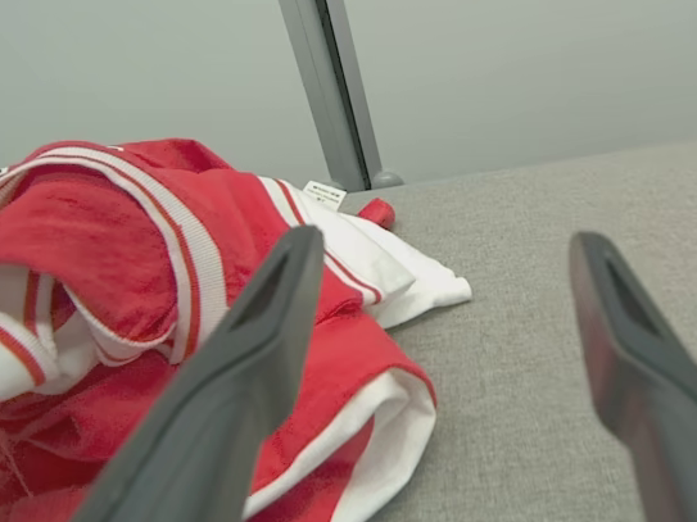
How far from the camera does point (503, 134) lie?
68.6 cm

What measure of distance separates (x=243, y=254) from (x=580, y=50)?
0.515 m

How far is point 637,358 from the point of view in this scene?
7.6cm

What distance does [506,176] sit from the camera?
423mm

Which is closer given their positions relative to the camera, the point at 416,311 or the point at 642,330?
the point at 642,330

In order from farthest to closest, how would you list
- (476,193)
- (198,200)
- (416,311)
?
(476,193) > (416,311) > (198,200)

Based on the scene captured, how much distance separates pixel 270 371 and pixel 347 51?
0.628 metres

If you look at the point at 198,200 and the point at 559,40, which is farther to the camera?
the point at 559,40

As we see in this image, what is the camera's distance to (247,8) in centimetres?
65.5

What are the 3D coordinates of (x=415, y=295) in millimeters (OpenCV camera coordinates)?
(31, 16, 293)

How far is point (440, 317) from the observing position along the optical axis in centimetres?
29.5

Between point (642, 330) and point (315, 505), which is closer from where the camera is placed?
point (642, 330)

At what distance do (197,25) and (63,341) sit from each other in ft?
1.763

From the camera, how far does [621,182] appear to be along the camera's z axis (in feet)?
1.215

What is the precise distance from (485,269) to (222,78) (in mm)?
480

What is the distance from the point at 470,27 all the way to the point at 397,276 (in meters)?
0.439

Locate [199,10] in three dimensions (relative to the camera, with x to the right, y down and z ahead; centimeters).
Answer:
(-15.4, -26.1, 66.4)

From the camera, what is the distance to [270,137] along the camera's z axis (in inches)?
28.76

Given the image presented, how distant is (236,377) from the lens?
8.1cm

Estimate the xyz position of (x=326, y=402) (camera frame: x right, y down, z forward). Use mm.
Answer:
(-6, 45, 208)

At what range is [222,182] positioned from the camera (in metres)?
0.282

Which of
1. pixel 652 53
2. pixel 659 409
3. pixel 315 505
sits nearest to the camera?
pixel 659 409
